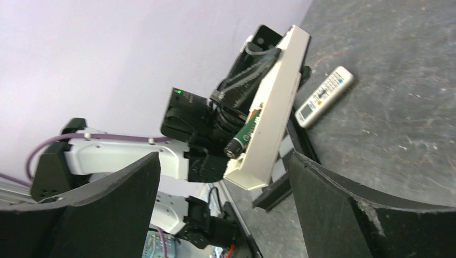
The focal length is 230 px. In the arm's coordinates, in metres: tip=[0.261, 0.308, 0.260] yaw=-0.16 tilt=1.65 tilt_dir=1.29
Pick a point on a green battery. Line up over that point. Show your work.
Green battery: at (236, 146)
Where the gripper would land: (234, 160)
Error right in the picture ≈ 0.006 m
Error up in the picture ≈ 0.008 m
Picture right, in the arm's axes = (cos(yaw), sin(yaw)) = (cos(-0.16), sin(-0.16)) = (0.987, -0.159)
Picture up, in the arm's axes = (-sin(yaw), cos(yaw)) = (0.159, 0.987)
Move = error right × picture right + error up × picture up = 0.006 × (0.987, -0.159) + 0.008 × (0.159, 0.987) = (0.007, 0.007) m
Goal = tip + move = (0.261, 0.308) + (0.007, 0.007) = (0.268, 0.315) m
Length of the move = √(0.007² + 0.007²) = 0.010 m
Already lined up (within 0.02 m)? 0.010 < 0.02, so yes
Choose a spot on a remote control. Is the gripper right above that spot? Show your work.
Remote control: at (337, 81)
Where the gripper would land: (234, 160)
Error right in the picture ≈ 0.019 m
Error up in the picture ≈ 0.270 m
Picture right, in the arm's axes = (cos(yaw), sin(yaw)) = (cos(-0.16), sin(-0.16)) = (0.987, -0.159)
Picture up, in the arm's axes = (-sin(yaw), cos(yaw)) = (0.159, 0.987)
Move = error right × picture right + error up × picture up = 0.019 × (0.987, -0.159) + 0.270 × (0.159, 0.987) = (0.062, 0.263) m
Goal = tip + move = (0.261, 0.308) + (0.062, 0.263) = (0.323, 0.571) m
Length of the move = √(0.062² + 0.263²) = 0.270 m
Lined up (within 0.02 m)? 0.270 ≥ 0.02, so no
